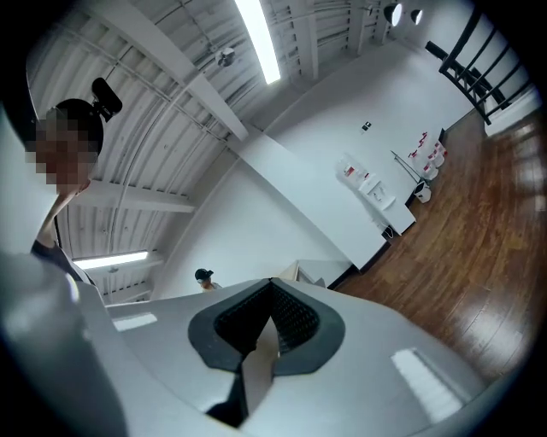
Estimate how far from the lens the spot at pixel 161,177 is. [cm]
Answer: Roughly 155.6cm.
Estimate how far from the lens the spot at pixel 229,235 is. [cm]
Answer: It's 214.4cm away.
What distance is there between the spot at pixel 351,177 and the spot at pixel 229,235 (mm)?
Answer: Around 2062mm.
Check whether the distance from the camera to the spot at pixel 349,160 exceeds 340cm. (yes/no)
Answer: no
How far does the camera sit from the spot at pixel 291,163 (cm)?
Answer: Depth: 166.7cm.
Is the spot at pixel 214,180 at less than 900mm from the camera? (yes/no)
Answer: no
